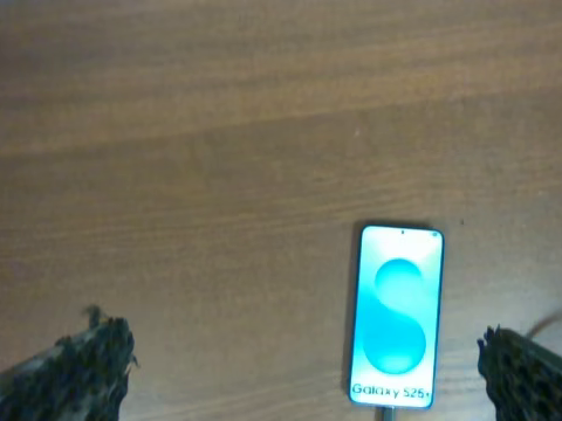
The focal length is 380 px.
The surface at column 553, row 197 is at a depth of 0.34 m.
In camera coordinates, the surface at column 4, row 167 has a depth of 0.37 m.
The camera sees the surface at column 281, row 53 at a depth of 0.36 m.
